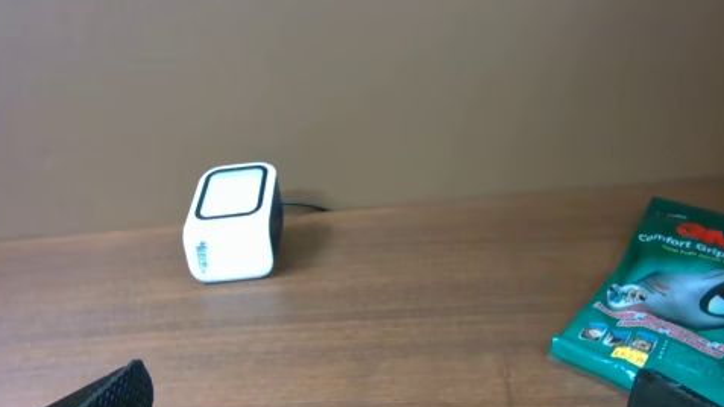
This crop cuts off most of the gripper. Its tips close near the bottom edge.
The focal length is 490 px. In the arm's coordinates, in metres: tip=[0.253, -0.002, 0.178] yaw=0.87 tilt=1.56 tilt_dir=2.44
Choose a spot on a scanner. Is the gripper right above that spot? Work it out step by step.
Scanner: at (234, 224)
Going straight down, the gripper lands: below the picture
Offset right in the picture: about -0.174 m
Offset up in the picture: about 0.372 m
Picture right, in the arm's axes = (cos(yaw), sin(yaw)) = (cos(0.87), sin(0.87)) = (0.645, 0.764)
Picture up, in the arm's axes = (-sin(yaw), cos(yaw)) = (-0.764, 0.645)
Move = offset right * picture right + offset up * picture up = -0.174 * (0.645, 0.764) + 0.372 * (-0.764, 0.645) = (-0.396, 0.107) m
Target = tip + move = (0.253, -0.002) + (-0.396, 0.107) = (-0.143, 0.105) m
Distance to move = sqrt((-0.396)^2 + 0.107^2) = 0.410 m
Lined up (within 0.02 m)? 0.410 >= 0.02, so no
